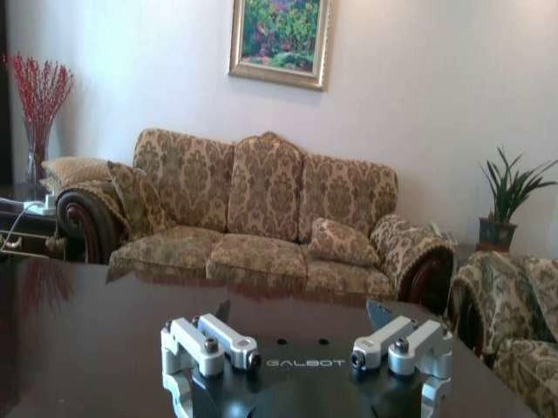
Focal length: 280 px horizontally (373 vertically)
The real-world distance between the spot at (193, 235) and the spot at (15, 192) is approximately 1.4 m.
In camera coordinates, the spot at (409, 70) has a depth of 2.4 m.
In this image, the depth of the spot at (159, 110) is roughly 2.4 m.
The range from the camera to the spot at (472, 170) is 2.5 m.
